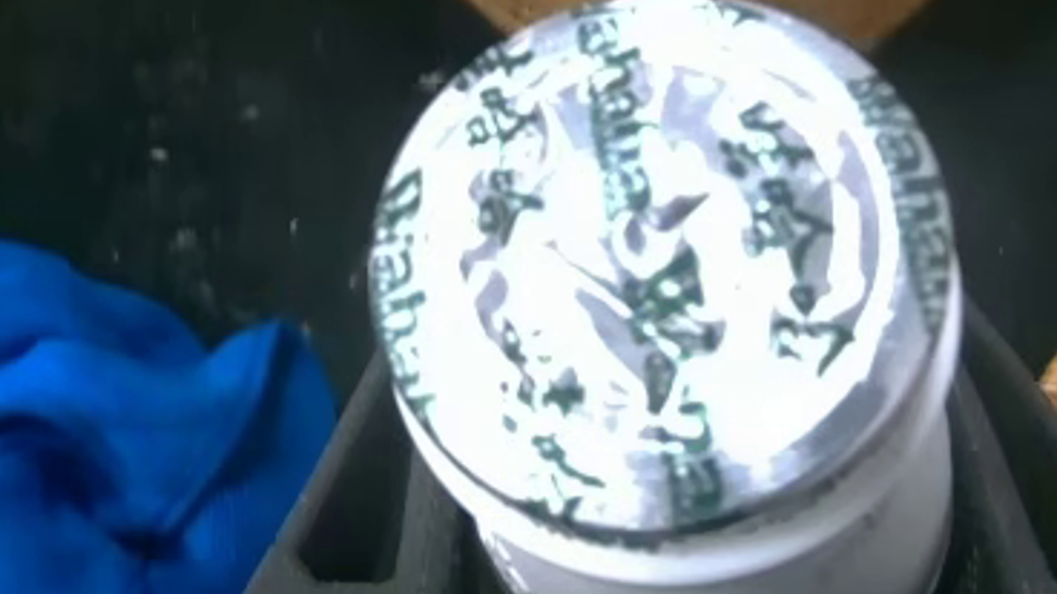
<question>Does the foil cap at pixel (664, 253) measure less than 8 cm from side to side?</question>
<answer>yes</answer>
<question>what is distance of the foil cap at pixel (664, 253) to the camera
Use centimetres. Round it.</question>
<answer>6 cm</answer>
